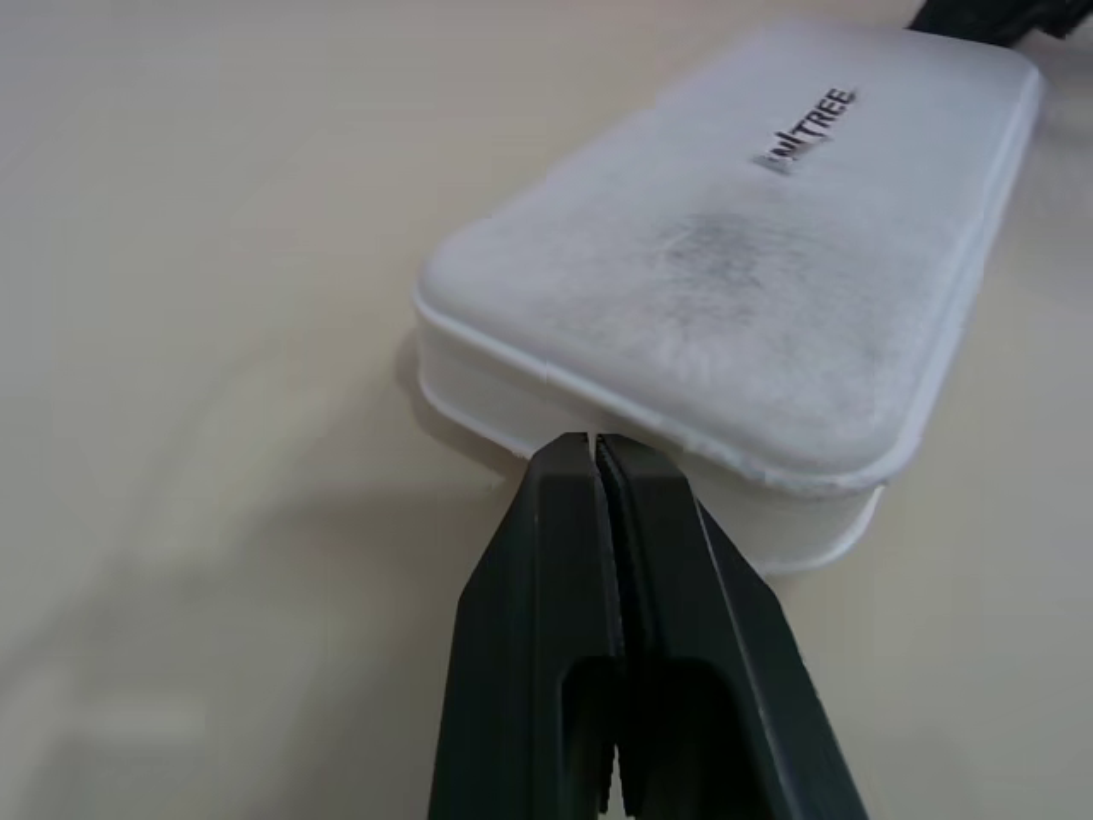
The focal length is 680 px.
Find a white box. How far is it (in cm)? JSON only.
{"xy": [735, 286], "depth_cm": 11.4}
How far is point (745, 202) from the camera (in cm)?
13.3
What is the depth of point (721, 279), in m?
0.12
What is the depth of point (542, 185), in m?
0.14
